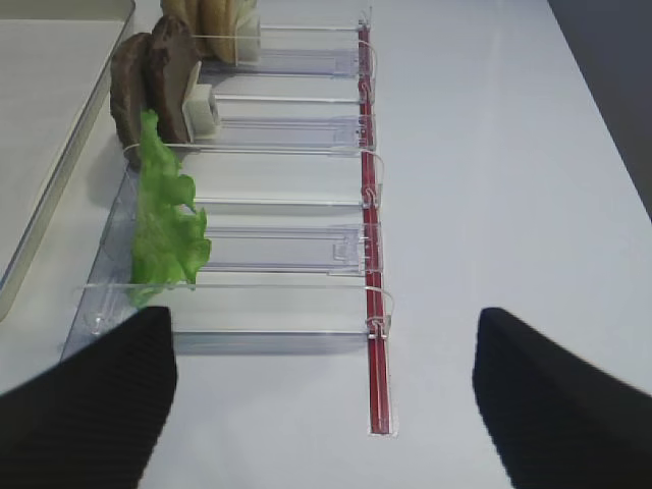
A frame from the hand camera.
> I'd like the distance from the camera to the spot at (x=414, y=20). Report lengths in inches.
~20 inches
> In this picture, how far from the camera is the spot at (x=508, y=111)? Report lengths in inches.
~17 inches
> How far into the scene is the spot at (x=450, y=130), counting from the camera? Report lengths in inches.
~16 inches
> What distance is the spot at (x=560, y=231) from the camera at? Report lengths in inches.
~14 inches
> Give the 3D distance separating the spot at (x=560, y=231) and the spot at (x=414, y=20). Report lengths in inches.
~11 inches
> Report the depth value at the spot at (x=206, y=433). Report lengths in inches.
~11 inches
